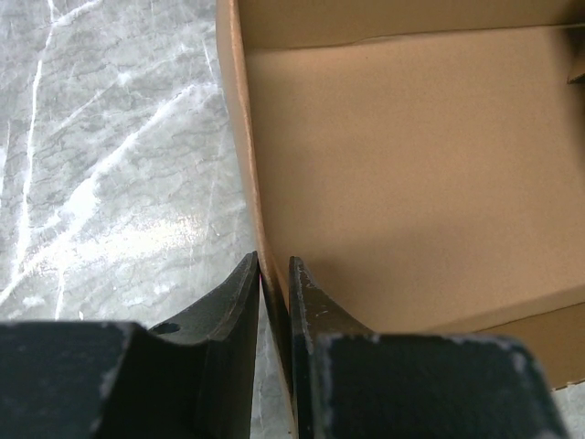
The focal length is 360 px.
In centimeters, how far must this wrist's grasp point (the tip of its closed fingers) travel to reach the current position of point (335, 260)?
5.1

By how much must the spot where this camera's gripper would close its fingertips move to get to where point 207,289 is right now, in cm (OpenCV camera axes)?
(-3.8, 1.7, 3.6)

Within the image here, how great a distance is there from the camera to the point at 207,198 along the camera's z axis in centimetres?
19.0

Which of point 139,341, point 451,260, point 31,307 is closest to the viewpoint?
point 139,341

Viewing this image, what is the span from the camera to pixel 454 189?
0.20 m

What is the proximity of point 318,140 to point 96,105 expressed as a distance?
119mm

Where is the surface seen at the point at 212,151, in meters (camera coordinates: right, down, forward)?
(-0.043, -0.038, 0.194)

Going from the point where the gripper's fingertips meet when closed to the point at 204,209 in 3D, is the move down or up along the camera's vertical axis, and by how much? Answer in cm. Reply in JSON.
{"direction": "up", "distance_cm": 2.4}

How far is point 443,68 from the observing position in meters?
0.21

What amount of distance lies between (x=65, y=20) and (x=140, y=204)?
10.7cm

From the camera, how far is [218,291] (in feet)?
0.34

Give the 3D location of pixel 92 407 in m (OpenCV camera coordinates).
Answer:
(-0.017, 0.016, 0.030)

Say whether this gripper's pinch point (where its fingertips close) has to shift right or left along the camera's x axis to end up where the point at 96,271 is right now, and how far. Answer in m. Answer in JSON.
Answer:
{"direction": "left", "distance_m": 0.091}

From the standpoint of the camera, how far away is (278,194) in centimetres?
18.9

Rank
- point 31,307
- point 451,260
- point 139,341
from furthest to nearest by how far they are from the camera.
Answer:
point 451,260, point 31,307, point 139,341

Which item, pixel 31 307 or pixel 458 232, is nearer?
pixel 31 307

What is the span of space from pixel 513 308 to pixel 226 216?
17.1 cm

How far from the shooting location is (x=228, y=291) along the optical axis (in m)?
0.10

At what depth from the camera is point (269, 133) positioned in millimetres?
192

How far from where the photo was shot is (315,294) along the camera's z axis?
0.10 m

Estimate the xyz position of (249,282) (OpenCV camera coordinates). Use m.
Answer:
(-0.013, 0.019, 0.112)

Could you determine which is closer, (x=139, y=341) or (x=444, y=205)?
(x=139, y=341)

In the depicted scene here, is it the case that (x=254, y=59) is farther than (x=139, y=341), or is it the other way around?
(x=254, y=59)

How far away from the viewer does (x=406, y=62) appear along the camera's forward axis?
0.21 meters

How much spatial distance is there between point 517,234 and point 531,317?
48 mm

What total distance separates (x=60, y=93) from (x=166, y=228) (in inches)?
3.51
